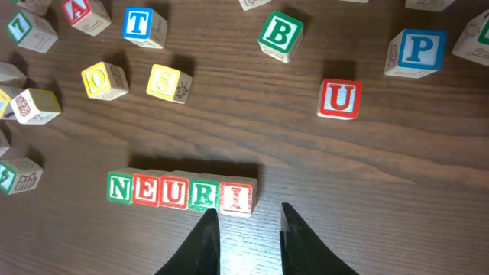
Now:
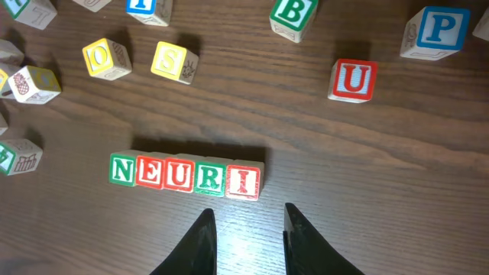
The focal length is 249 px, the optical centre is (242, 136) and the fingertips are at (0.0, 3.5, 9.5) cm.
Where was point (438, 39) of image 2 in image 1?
[418, 59]
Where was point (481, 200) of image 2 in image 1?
[469, 213]
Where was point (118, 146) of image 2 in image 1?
[116, 164]
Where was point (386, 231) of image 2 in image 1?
[378, 245]
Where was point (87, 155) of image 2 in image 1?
[86, 173]
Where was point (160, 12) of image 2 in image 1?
[155, 36]
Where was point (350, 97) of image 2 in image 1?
[336, 115]
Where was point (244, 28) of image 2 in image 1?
[235, 49]
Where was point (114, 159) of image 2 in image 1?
[112, 177]
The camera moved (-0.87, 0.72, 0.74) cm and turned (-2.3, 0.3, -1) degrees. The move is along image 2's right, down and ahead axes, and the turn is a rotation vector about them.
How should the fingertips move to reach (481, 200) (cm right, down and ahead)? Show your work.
In image 1: (469, 213)
Lens distortion: small
With the camera's turn undone = (469, 213) rotated by (2.3, -0.3, 1) degrees = (463, 206)
Shift in x = 463 - 481 = -18 px
Pixels from centre = 463 - 242 = 221 px
Depth = (focal length * move right - pixels from centre * move ahead) / shift = (249 * (-0.87) - 221 * 0.74) / (-18) = (-216.63 - 163.54) / (-18) = -380.17 / (-18) = 21.1 cm
Right of the camera ≈ 20.6 cm
Down from the camera ≈ 5.5 cm
From the fingertips = (right, down, depth) - fingertips = (20.6, 5.5, 21.1) - (0.0, 3.5, 9.5) = (20.6, 2.0, 11.6) cm
Would closing now pinch that exact spot? no
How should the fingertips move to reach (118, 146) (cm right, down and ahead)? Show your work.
In image 1: (116, 164)
Lens distortion: small
With the camera's turn undone = (116, 164) rotated by (2.3, -0.3, 1) degrees = (114, 152)
Shift in y = 152 - 146 = 6 px, too small to triangulate
Depth ≈ 27.8 cm
Right of the camera = (x - centre x) * depth / focal length = (118 - 242) * 27.8 / 249 = -13.8 cm
Down from the camera = (y - centre y) * depth / focal length = (146 - 136) * 27.8 / 249 = 1.1 cm
From the fingertips = (right, down, depth) - fingertips = (-13.8, 1.1, 27.8) - (0.0, 3.5, 9.5) = (-13.8, -2.4, 18.3) cm
Would closing now pinch that exact spot? no
